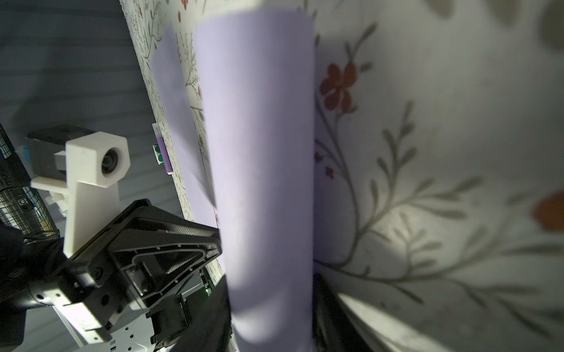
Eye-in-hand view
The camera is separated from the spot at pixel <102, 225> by 16.9 centimeters.
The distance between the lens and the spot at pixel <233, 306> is 7.9 centimeters.
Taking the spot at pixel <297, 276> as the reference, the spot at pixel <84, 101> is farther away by 45.2 centimeters.
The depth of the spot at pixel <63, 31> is 47.6 centimeters.
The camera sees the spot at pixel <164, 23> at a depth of 19.9 centimeters.
